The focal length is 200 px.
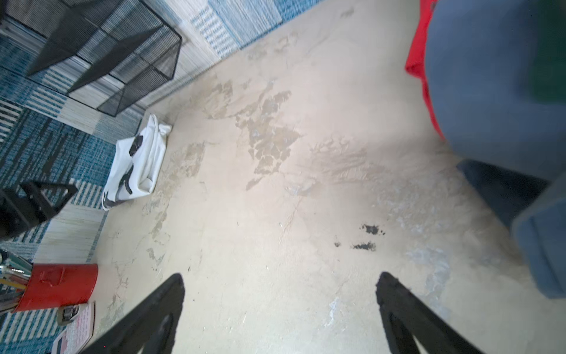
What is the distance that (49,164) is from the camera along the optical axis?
56.4 centimetres

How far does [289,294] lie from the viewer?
0.748ft

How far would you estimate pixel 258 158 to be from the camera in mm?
327

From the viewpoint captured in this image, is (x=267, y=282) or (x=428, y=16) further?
(x=267, y=282)

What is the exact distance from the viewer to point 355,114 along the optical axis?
0.257m

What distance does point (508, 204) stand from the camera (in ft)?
0.499

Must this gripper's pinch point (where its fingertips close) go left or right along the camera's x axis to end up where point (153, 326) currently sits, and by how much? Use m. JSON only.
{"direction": "left", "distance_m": 0.046}

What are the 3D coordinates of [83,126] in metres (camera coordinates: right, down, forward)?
(-0.633, -0.148, 0.638)

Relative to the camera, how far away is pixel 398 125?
0.223 metres

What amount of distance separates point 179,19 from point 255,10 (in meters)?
0.187

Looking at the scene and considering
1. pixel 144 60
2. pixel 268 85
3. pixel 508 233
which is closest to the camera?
pixel 508 233

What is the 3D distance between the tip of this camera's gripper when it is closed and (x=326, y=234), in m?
0.144

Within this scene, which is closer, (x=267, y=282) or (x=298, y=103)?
(x=267, y=282)

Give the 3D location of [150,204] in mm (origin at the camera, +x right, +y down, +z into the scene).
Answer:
(-313, 66, 478)

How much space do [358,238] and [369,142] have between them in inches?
4.12

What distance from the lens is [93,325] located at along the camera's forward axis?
1.426 feet

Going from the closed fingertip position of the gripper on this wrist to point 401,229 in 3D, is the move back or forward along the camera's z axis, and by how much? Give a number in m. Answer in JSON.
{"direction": "forward", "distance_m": 0.096}

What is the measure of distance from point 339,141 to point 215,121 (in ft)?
0.960

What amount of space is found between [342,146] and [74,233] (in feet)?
2.631

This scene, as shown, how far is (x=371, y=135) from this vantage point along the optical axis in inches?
9.29

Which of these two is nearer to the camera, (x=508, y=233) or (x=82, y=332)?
(x=508, y=233)

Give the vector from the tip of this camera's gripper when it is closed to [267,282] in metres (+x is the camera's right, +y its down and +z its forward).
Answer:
(-0.014, 0.075, 0.153)

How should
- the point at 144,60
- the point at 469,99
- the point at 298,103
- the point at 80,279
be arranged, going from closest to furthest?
1. the point at 469,99
2. the point at 298,103
3. the point at 80,279
4. the point at 144,60

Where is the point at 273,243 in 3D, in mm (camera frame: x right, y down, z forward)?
(-8, 84, 260)

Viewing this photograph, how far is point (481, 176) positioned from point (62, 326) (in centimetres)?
88.4

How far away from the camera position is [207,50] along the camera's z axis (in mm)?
530

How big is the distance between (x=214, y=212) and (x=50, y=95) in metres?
0.676
